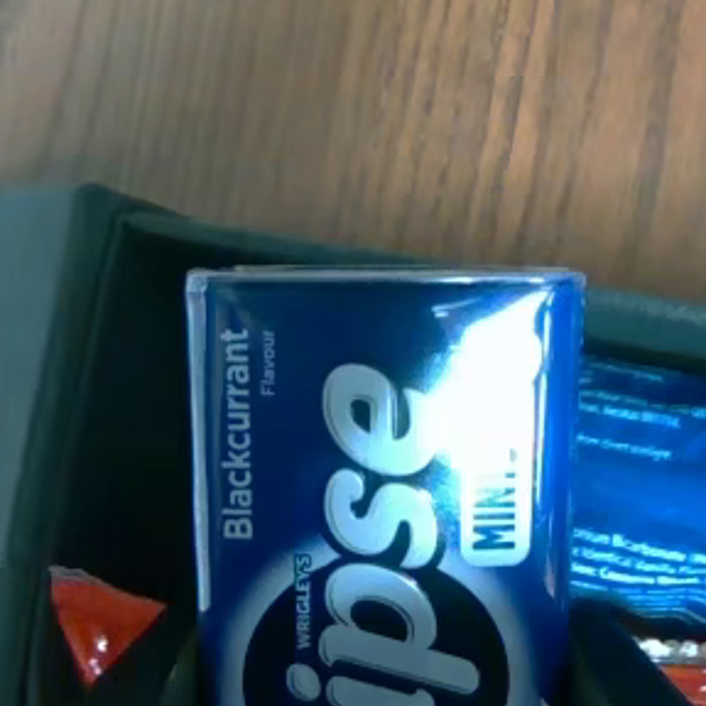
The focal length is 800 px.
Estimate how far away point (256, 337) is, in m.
0.077
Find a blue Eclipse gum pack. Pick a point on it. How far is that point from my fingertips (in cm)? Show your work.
Where the fingertips would meet: pixel (369, 643), depth: about 9.5 cm
Blue Eclipse gum pack: pixel (386, 376), depth: about 7.7 cm
Ahead = object depth - fingertip depth = 7.7 - 9.5 = -1.8 cm
Right of the fingertips: about 0.2 cm
Down from the fingertips: about -3.2 cm
Total distance = sqrt(ahead^2 + right^2 + down^2) = sqrt((-1.8)^2 + 0.2^2 + (-3.2)^2) = 3.7 cm
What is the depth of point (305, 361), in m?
0.077
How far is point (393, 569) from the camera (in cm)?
7.9
